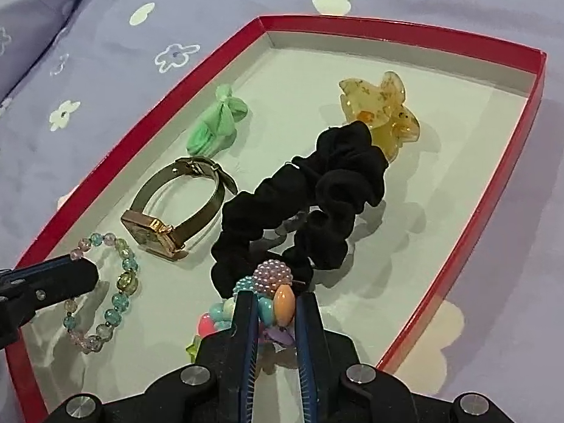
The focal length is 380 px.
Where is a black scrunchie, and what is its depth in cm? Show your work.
Location: (340, 176)
Opposite edges: (214, 284), (385, 159)
Size in pixels = √((385 - 214)² + (284 - 159)²) = 212 px
Real size ≈ 8.6 cm
Distance = focal length · real size / size in pixels = 380 · 8.6 / 212 = 15.4 cm
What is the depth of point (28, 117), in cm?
38.8
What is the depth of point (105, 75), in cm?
34.4
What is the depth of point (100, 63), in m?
0.367
